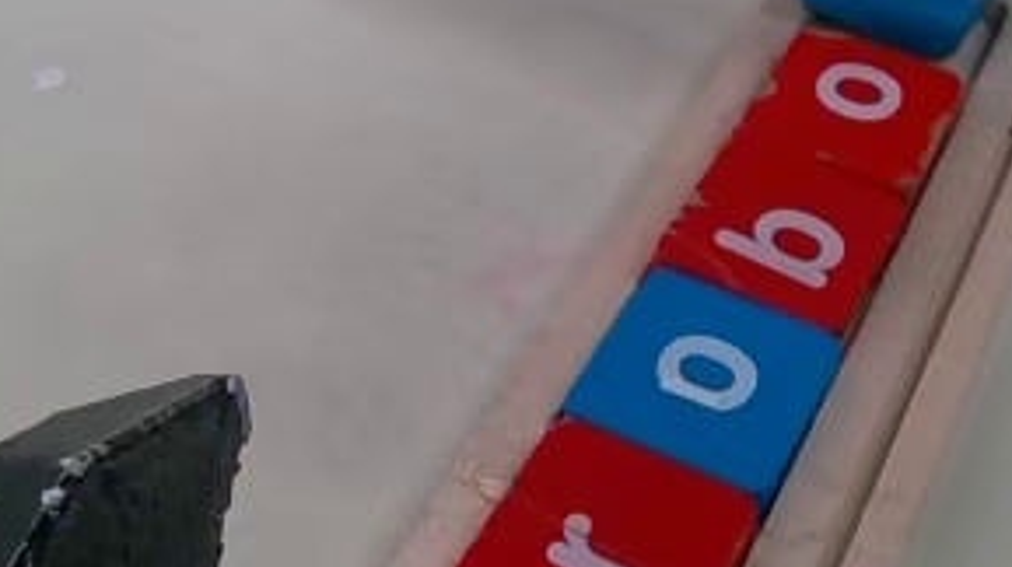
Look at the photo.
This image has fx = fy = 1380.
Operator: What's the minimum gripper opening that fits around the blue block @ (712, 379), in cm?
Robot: 3.2
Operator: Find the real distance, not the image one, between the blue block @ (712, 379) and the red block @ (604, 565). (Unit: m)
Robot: 0.034
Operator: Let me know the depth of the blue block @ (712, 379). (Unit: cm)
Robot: 19.8
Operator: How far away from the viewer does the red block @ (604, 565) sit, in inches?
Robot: 7.0
